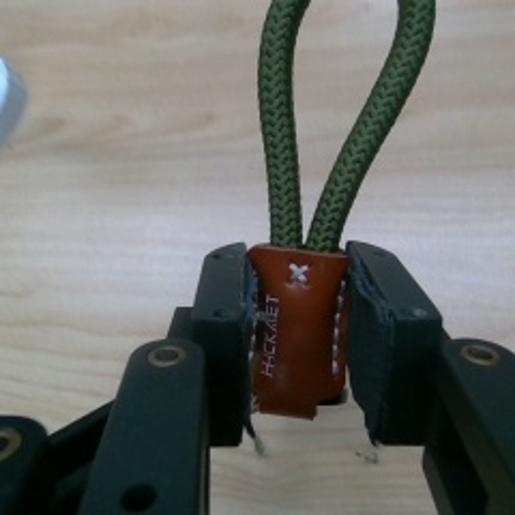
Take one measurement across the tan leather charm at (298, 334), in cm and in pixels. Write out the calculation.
Actual size ≈ 3.4 cm
Edge pixels: (298, 249), (298, 415)
Apparent size = 415 - 249 = 166 px
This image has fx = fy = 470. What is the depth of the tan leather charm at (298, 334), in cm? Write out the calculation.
Distance from the camera = focal length × actual size / apparent size = 470 × 3.4 / 166 = 9.6 cm
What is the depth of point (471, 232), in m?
0.20
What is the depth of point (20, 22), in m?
0.27
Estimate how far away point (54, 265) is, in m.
0.23
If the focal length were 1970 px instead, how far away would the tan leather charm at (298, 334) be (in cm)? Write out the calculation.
Distance from the camera = focal length × actual size / apparent size = 1970 × 3.4 / 166 = 40.3 cm
